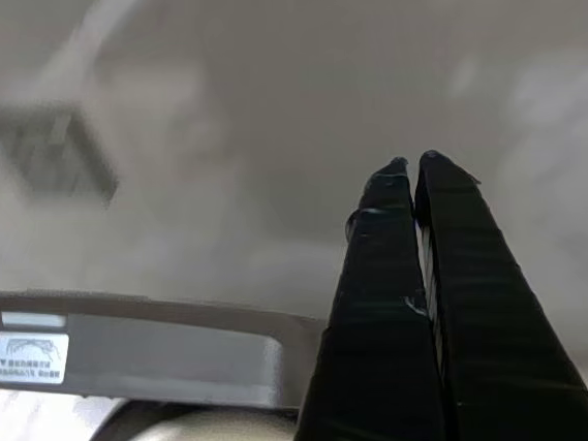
<question>Check whether the distance from the camera to the spot at pixel (57, 22) is below 0.93 m. Return a boolean.</question>
<answer>True</answer>
<question>camera to the spot at pixel (381, 353) distance pls
Report lengths in m. Leave out the unit.</question>
<answer>0.086</answer>
<question>Say whether the spot at pixel (255, 376) is located less than 0.16 m from the camera that shot this. Return a boolean.</question>
<answer>False</answer>
<question>Distance from camera to the spot at pixel (554, 96) minus distance to the spot at pixel (107, 322): what is it, in m? Leave out the unit.</question>
<answer>0.153</answer>
<question>is the spot at pixel (466, 5) further away than 0.2 m from cam
Return a boolean.</question>
<answer>True</answer>
<question>If I'm looking through this camera, how far away is the spot at pixel (243, 205), in m? Leave out the unit.</question>
<answer>0.599</answer>
<question>How far does the spot at pixel (466, 5) sit from the spot at pixel (243, 205), in m? Leave out the unit.</question>
<answer>0.274</answer>
